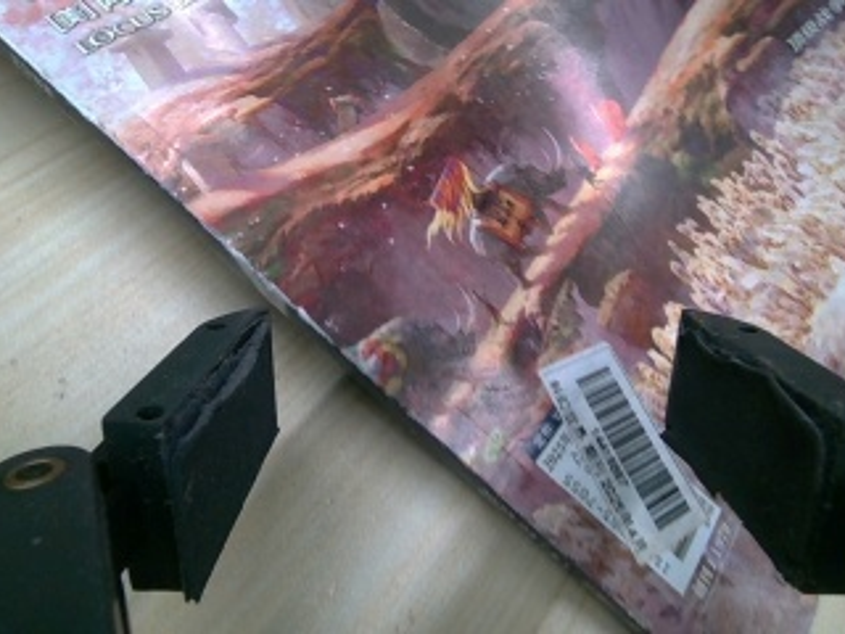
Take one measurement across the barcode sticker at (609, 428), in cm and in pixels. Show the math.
True size ≈ 4.4 cm
Edge pixels: (570, 357), (674, 544)
Size in the image = √((674 - 570)² + (544 - 357)²) = 214 px
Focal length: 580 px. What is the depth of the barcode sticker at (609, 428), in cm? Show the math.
Distance = focal length · true size / size in the image = 580 · 4.4 / 214 = 11.9 cm
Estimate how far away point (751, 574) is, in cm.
11.4
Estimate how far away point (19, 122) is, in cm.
12.9
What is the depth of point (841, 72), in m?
0.181
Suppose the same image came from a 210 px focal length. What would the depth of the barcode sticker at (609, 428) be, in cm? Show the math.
Distance = focal length · true size / size in the image = 210 · 4.4 / 214 = 4.3 cm
